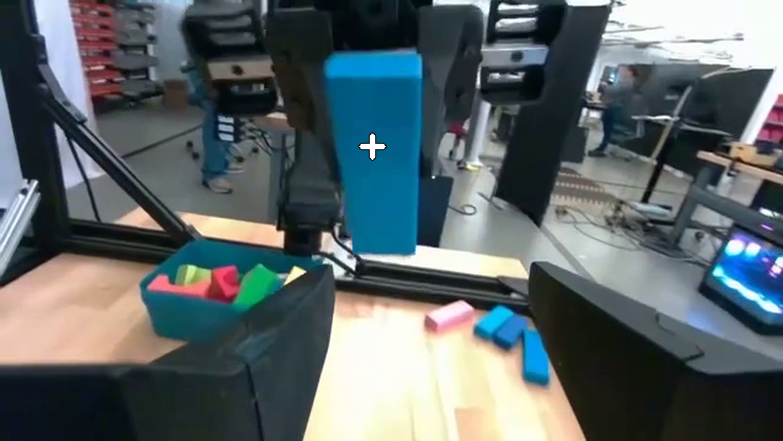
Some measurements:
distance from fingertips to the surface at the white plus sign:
5.7 cm
